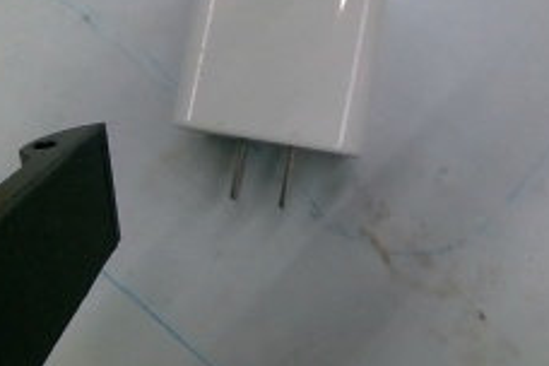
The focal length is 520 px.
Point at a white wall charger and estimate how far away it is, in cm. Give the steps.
Position in the image: (282, 51)
Endpoints: (186, 58), (369, 88)
Size in pixels = sqrt((369 - 186)**2 + (88 - 58)**2) = 185 px
Real size ~ 4.6 cm
Depth = focal length * real size / size in pixels = 520 * 4.6 / 185 = 12.9 cm
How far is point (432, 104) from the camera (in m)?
0.148
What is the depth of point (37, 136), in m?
0.154
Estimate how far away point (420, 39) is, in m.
0.149
